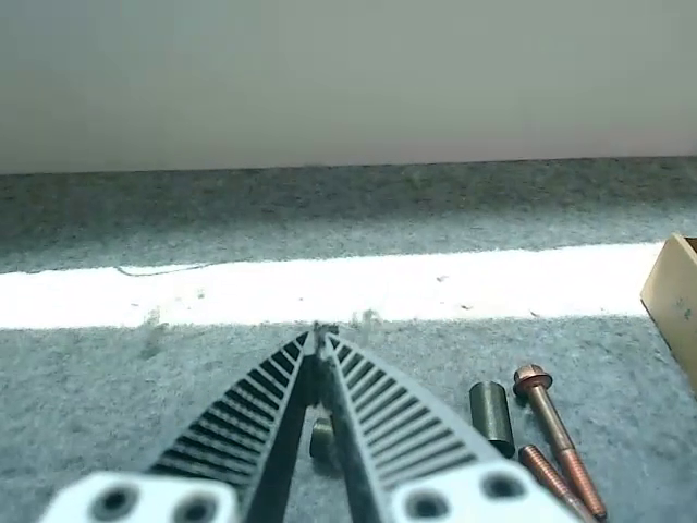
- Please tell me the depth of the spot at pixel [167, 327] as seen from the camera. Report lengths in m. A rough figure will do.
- 0.29 m.
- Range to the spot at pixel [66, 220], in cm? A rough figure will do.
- 38 cm.
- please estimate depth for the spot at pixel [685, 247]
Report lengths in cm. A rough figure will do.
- 28 cm.
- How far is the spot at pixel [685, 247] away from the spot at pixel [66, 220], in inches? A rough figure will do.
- 17 in.
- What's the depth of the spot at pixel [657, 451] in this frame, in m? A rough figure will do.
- 0.23 m.
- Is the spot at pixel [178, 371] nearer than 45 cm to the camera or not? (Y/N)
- Y.
